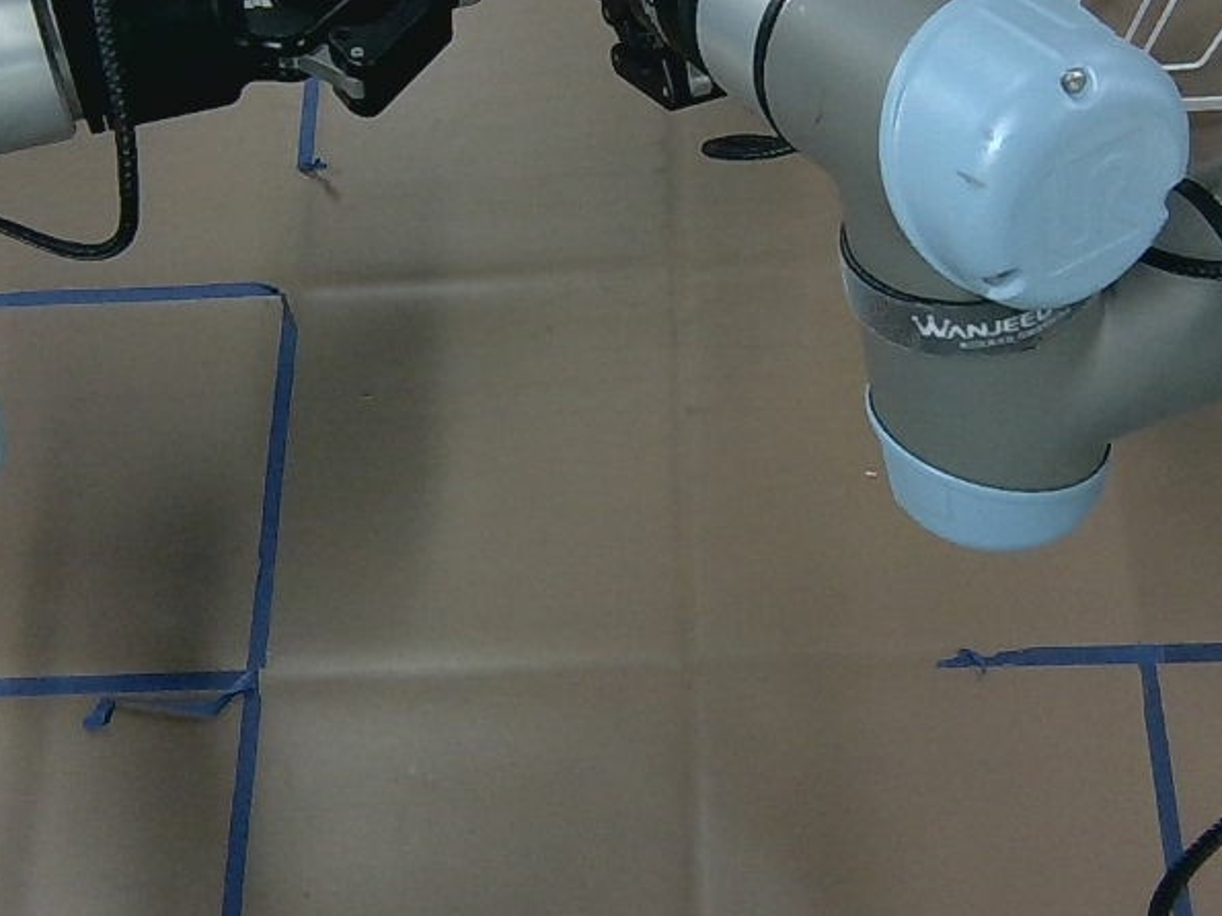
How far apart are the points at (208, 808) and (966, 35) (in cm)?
61.8
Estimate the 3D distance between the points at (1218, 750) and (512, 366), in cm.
44.3
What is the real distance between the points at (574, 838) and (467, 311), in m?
0.313
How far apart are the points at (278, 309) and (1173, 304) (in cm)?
59.9
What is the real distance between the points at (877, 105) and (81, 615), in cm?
62.5
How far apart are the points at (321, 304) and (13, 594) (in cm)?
24.2
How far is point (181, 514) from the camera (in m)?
0.838
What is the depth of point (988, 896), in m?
0.732
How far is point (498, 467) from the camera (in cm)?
83.8
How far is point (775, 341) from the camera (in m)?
0.863
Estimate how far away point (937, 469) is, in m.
0.457
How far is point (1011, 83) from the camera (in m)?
0.353
